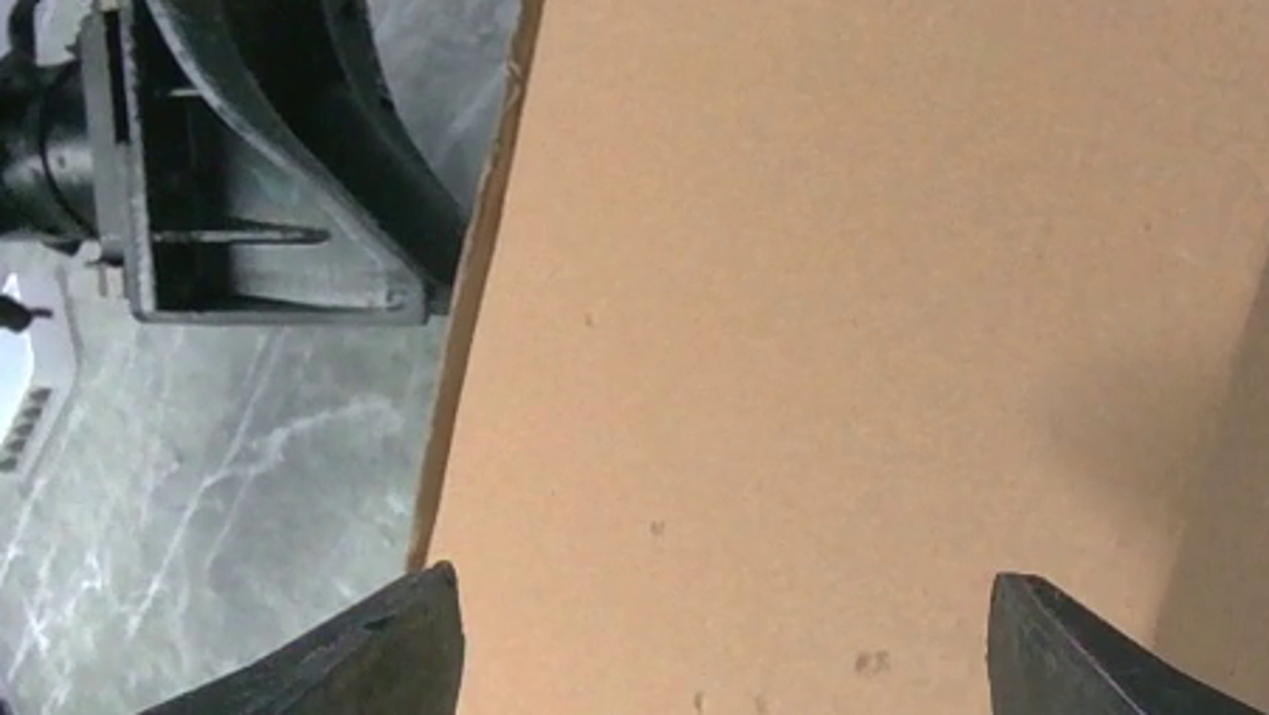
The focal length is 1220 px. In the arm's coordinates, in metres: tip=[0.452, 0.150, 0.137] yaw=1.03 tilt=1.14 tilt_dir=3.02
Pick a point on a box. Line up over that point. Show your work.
Box: at (1003, 54)
Spot straight below the gripper: (1003, 593)
Offset right in the image ≈ 0.003 m
Offset up in the image ≈ 0.088 m
Image right, in the arm's axes = (cos(yaw), sin(yaw)) = (cos(1.03), sin(1.03)) = (0.515, 0.857)
Image up, in the arm's axes = (-sin(yaw), cos(yaw)) = (-0.857, 0.515)
Move = offset right × image right + offset up × image up = 0.003 × (0.515, 0.857) + 0.088 × (-0.857, 0.515) = (-0.074, 0.048) m
Target = tip + move = (0.452, 0.150) + (-0.074, 0.048) = (0.378, 0.198) m
Length of the move = √((-0.074)² + 0.048²) = 0.088 m
Lined up before moving (within 0.02 m)? 0.088 ≥ 0.02, so no
